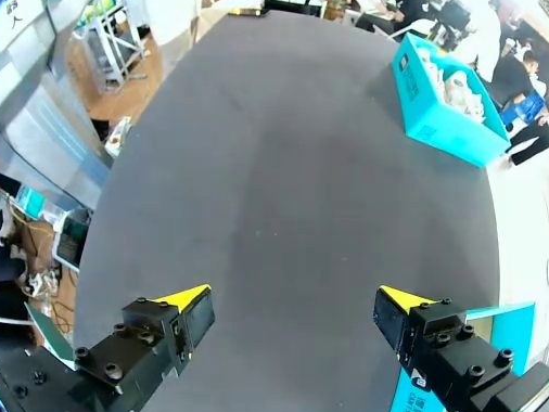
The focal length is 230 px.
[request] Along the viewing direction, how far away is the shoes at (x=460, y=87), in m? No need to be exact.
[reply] About 0.45 m
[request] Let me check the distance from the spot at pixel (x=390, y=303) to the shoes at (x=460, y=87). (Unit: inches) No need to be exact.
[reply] About 29 in
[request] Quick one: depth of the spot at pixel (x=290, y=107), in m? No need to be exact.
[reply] About 0.48 m
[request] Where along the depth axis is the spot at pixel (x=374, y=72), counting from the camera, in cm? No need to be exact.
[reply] About 56 cm
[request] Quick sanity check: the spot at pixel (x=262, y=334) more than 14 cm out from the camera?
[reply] Yep
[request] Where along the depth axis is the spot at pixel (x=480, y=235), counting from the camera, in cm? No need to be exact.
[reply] About 39 cm
